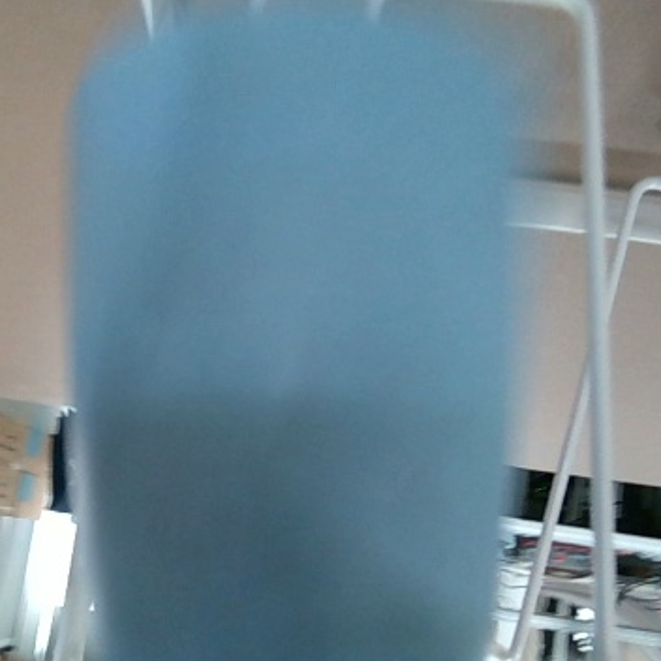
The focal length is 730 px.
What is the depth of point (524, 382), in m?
0.476
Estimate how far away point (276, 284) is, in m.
0.101
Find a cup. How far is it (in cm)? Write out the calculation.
Position in the image: (290, 415)
Opposite edges: (76, 423), (509, 423)
Apparent size = 509 − 76 = 433 px
True size ≈ 6.5 cm
Distance from the camera = focal length × true size / apparent size = 730 × 6.5 / 433 = 11.0 cm
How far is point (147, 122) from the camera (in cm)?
10.1
